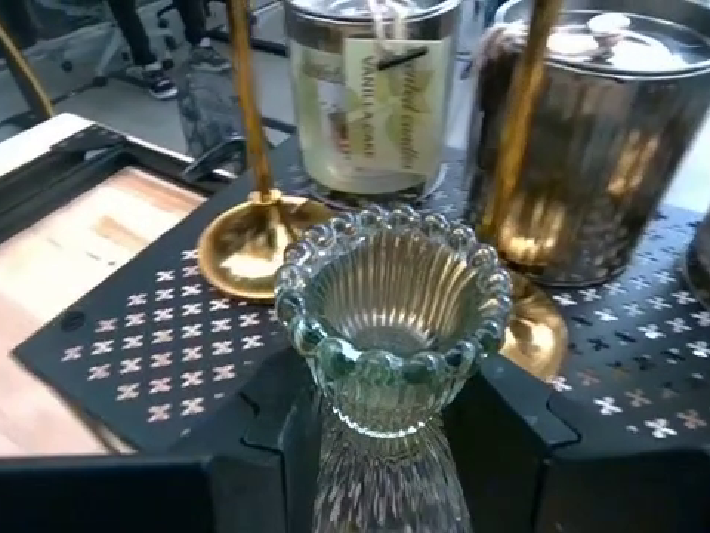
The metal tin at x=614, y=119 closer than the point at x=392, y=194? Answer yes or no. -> Yes
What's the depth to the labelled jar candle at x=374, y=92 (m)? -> 0.182 metres
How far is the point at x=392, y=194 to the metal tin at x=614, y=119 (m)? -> 0.098 metres
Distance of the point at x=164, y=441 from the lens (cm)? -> 15.4 centimetres
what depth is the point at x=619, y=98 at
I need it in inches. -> 6.0 inches
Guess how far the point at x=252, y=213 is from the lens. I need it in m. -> 0.211 metres
